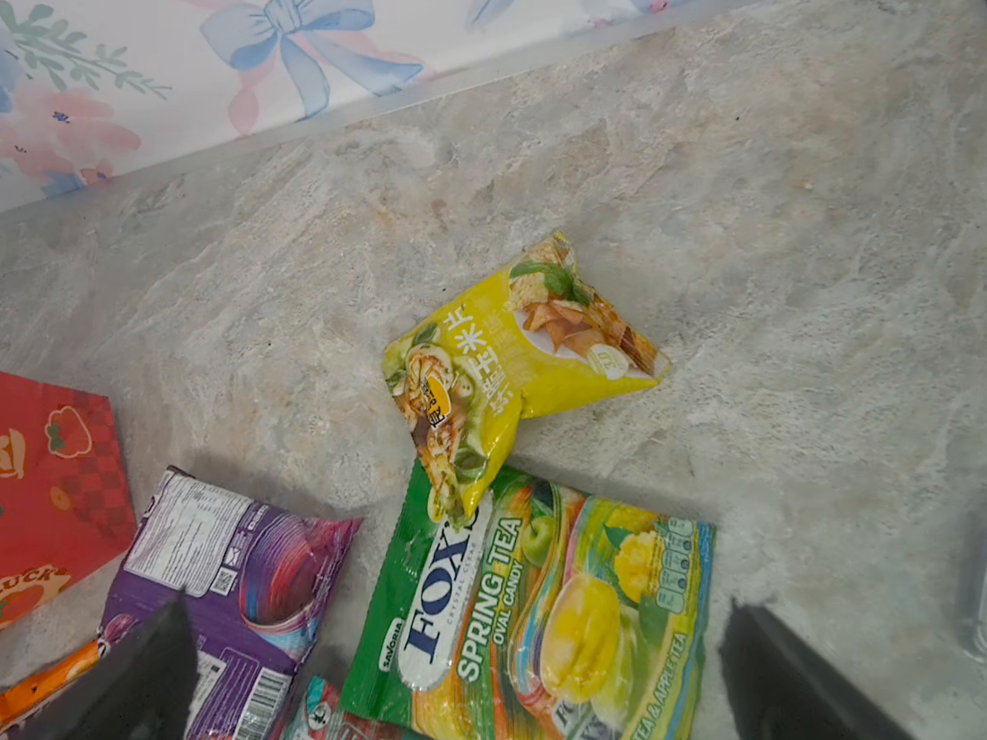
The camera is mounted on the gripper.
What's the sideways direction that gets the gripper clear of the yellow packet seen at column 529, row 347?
Left

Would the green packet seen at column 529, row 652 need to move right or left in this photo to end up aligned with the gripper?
Left

